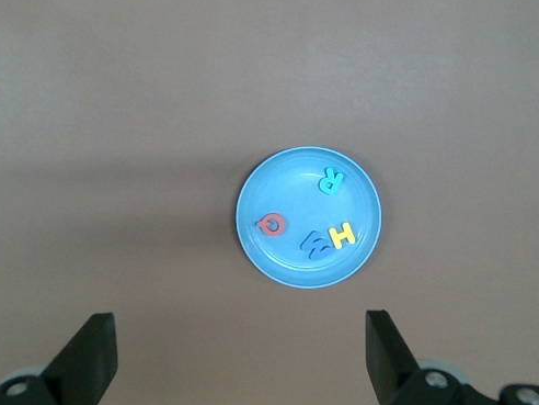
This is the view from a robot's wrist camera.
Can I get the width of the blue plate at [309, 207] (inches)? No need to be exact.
roughly 8 in

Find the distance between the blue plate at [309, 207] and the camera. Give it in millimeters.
Estimated at 596 mm.

